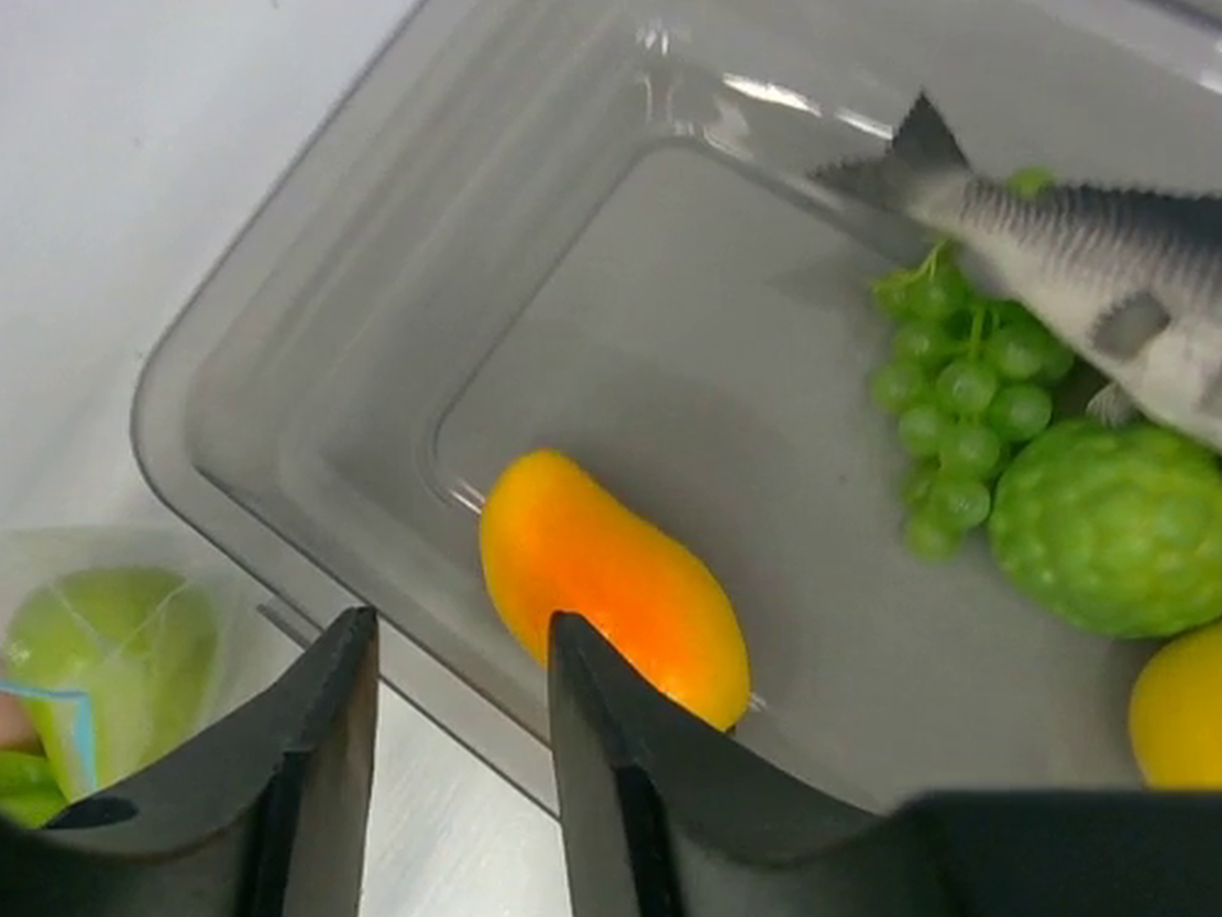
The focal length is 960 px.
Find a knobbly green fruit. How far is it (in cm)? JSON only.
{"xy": [1123, 522], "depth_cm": 27.9}
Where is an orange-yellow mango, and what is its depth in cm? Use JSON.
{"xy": [621, 583], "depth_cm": 30.4}
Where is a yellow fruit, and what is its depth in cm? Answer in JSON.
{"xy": [1196, 705], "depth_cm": 28.2}
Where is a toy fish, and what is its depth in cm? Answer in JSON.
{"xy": [1098, 253], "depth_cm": 28.5}
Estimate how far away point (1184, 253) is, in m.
0.276
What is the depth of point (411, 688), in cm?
29.0
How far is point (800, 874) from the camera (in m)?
0.041
